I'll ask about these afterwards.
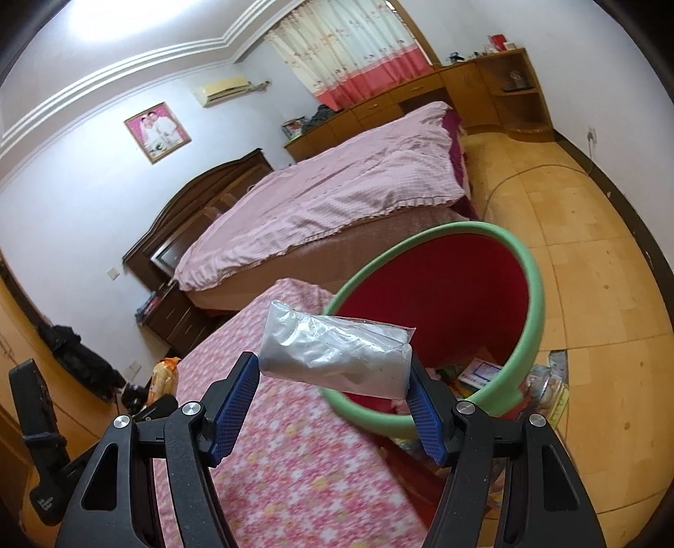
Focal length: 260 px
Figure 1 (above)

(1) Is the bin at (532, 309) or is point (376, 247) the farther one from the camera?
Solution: point (376, 247)
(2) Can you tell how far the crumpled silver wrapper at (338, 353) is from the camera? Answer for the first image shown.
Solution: 0.103 m
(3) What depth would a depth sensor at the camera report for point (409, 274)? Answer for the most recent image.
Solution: 0.340 m
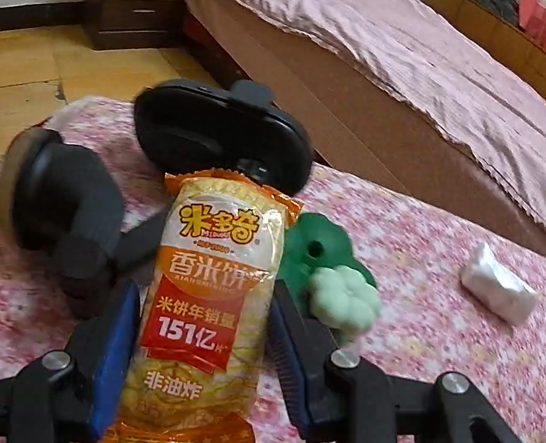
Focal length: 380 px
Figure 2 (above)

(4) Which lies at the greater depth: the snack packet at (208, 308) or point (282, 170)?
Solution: point (282, 170)
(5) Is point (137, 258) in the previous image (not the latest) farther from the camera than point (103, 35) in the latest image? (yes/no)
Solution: yes
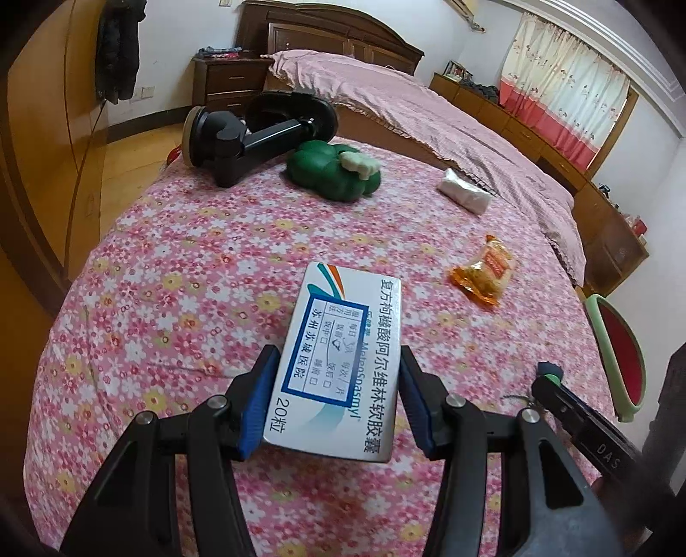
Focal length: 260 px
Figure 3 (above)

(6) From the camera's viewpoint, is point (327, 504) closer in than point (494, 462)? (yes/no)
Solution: yes
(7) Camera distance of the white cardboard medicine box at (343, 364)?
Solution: 0.101 m
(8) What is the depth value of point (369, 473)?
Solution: 0.103 m
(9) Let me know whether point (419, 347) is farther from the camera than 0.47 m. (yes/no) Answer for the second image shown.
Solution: no
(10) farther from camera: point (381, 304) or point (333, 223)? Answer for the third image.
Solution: point (333, 223)
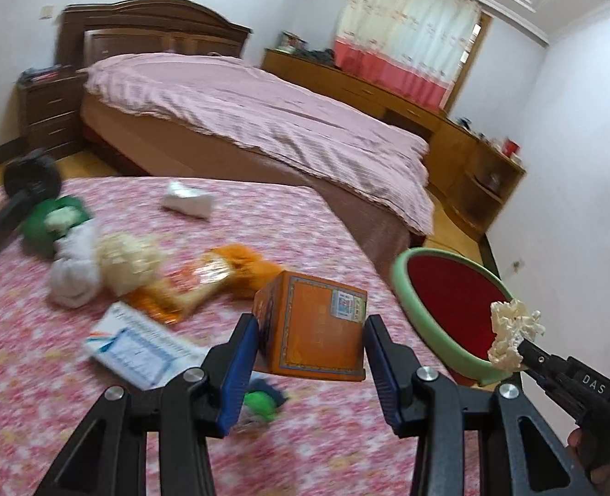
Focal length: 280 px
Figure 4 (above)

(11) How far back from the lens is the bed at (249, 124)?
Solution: 0.950 m
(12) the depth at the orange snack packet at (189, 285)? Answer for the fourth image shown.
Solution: 0.231 m
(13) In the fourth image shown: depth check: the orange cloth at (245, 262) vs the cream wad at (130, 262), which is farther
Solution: the orange cloth
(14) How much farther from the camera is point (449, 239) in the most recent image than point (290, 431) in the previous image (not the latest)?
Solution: 1.945 m
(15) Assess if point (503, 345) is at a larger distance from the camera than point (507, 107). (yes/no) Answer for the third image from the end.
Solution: no
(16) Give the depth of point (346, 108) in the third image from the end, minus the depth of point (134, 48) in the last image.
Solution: -0.402 m
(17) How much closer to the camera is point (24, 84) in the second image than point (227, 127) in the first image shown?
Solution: 1.467 m
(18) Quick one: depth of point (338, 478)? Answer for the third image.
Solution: 0.099 m
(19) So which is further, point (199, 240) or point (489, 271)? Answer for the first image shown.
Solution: point (199, 240)
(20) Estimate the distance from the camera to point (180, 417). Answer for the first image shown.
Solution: 0.066 m
